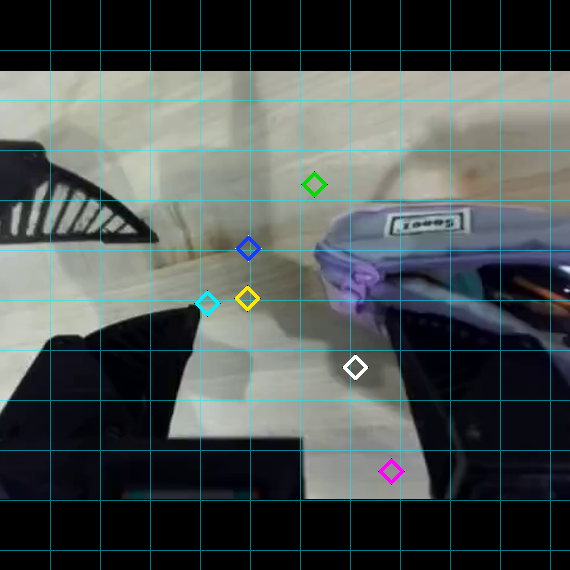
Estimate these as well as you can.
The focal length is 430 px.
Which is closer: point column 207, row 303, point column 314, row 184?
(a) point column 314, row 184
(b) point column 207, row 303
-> a
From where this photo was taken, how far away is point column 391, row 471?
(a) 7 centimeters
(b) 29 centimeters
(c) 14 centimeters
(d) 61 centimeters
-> b
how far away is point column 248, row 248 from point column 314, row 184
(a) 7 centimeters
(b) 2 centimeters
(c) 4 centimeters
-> a
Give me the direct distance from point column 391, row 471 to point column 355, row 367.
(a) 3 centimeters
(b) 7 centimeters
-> b
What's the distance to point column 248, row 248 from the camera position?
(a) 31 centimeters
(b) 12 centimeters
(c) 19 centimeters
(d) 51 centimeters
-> a
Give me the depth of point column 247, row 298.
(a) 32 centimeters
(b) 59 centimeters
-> a
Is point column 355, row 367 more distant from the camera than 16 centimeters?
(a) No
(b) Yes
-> b
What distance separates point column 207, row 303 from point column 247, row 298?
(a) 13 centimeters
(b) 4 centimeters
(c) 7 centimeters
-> b
